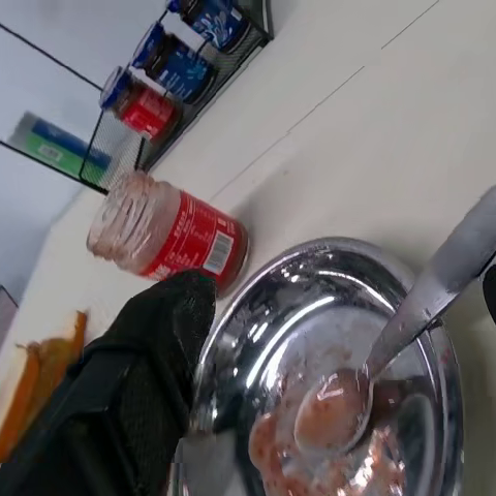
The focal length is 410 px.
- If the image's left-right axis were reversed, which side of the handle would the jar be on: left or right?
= right
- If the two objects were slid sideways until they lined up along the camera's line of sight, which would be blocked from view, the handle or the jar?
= the jar
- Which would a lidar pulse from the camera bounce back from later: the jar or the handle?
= the jar
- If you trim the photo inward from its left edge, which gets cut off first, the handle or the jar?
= the jar
